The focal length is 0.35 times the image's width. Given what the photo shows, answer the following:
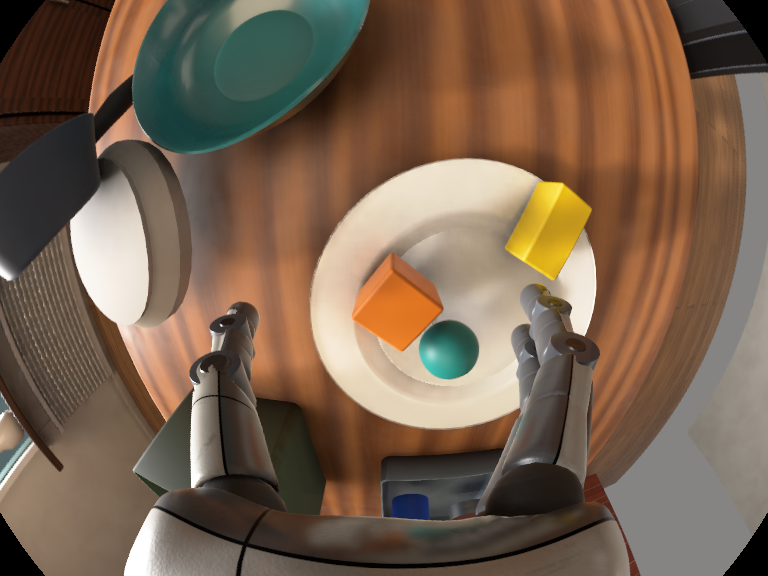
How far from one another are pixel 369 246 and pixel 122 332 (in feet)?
1.110

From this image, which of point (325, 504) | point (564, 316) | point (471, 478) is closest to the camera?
point (564, 316)

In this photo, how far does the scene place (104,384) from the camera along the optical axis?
3.805 ft

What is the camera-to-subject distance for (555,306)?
0.092 m

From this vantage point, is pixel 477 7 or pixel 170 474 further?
pixel 170 474

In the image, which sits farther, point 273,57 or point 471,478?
point 471,478

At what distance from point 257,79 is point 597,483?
10.900 feet

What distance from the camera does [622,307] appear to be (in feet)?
0.617

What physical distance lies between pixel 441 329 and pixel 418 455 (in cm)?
20.0

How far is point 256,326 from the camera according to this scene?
12.2 cm

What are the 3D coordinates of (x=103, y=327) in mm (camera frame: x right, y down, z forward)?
(-1996, 281, 1138)

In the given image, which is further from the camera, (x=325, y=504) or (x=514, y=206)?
(x=325, y=504)

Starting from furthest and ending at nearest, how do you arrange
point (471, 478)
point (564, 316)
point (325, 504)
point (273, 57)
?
point (325, 504) > point (471, 478) > point (273, 57) > point (564, 316)

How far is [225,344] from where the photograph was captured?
0.287 ft

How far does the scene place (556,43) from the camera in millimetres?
110

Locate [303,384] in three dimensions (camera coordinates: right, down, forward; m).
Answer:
(-0.073, 0.088, 0.225)

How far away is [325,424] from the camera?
0.245 metres

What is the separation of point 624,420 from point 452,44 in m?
2.517

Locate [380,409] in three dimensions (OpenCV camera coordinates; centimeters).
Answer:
(-0.3, 10.2, 21.0)

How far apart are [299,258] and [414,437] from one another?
0.690ft

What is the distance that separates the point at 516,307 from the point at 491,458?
0.620 ft

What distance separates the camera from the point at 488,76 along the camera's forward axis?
5.11 inches

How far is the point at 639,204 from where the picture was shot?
0.152 meters
